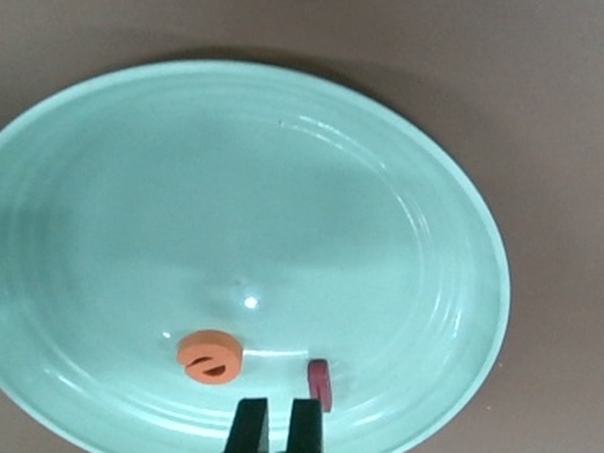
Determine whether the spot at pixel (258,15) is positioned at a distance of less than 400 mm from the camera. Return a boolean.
true
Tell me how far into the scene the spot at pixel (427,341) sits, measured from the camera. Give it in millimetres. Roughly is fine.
about 248 mm
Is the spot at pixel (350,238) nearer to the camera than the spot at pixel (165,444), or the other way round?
the spot at pixel (350,238)
